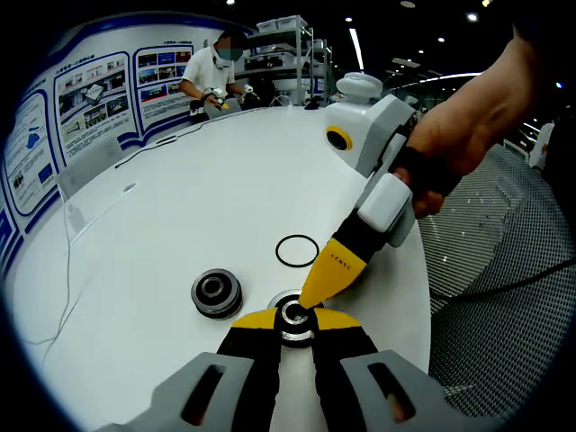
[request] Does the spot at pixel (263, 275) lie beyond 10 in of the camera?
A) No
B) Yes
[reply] A
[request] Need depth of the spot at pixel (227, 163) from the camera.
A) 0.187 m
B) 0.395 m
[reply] B
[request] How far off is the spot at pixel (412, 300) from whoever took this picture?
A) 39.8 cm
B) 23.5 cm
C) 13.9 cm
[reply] C
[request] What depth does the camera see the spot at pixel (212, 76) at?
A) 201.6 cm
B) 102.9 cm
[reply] B
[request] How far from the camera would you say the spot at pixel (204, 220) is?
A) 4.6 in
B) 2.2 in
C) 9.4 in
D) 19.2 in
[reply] C
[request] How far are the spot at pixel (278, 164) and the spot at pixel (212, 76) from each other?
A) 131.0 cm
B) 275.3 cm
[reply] A
